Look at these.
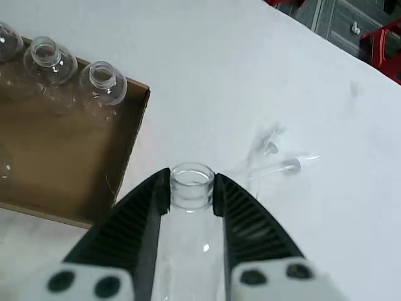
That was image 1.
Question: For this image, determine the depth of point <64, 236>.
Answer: Maybe 11.6 in.

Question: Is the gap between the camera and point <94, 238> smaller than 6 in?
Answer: yes

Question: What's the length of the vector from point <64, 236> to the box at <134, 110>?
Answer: 6.2 in or so.

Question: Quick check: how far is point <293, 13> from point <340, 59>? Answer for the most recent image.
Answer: About 39.0 in.

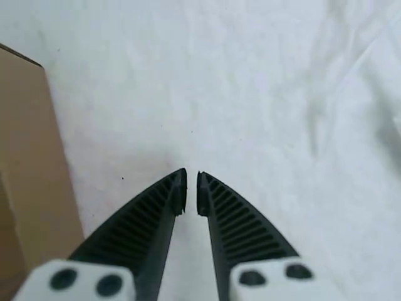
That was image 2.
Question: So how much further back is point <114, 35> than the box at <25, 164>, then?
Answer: Depth difference is 1.6 in.

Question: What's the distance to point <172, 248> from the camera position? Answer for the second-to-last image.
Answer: Around 12.9 in.

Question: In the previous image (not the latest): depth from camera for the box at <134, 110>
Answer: Maybe 13.5 in.

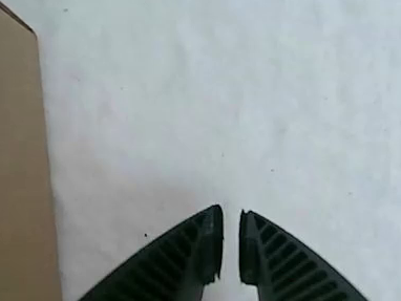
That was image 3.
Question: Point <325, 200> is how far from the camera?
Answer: 6.1 in, roughly.

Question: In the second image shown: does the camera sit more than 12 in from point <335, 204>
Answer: no

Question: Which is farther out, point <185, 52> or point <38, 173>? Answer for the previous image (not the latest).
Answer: Point <185, 52> is further.

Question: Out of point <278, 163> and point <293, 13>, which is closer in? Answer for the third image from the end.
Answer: Point <278, 163> is nearer.

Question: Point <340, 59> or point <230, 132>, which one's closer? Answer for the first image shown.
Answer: I'd say point <230, 132>.

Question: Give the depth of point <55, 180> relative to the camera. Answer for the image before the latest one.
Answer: Roughly 5.6 in from the viewpoint.

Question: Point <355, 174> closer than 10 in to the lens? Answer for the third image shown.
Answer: yes

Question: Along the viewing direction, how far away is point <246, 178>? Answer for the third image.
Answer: Roughly 6.3 in.

